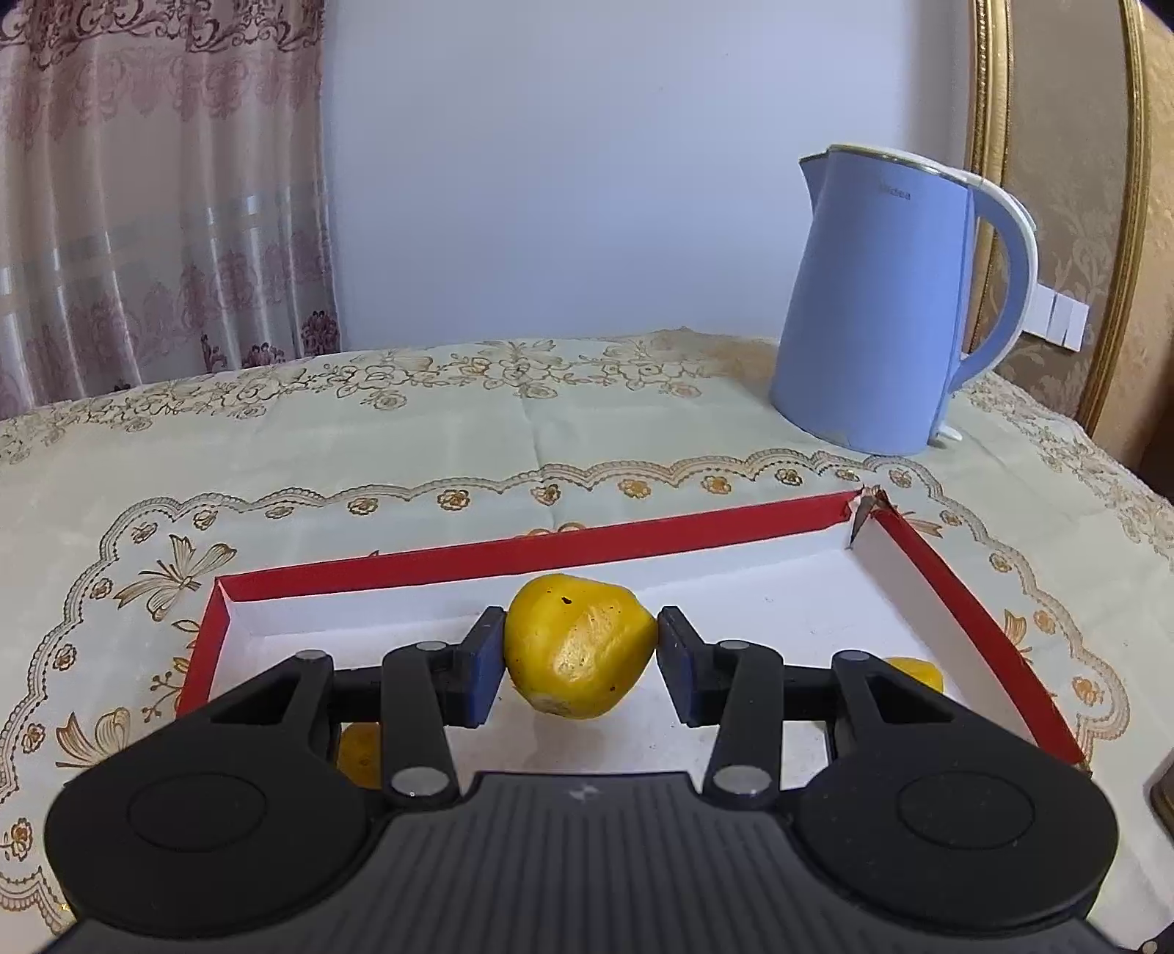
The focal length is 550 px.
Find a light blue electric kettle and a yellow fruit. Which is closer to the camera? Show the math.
Light blue electric kettle: pixel (870, 365), depth ~ 36.0 cm
Yellow fruit: pixel (580, 641), depth ~ 13.5 cm
Depths: 13.5 < 36.0
Closer: yellow fruit
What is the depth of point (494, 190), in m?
0.96
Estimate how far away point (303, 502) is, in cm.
29.5
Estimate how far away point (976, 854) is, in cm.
3.9
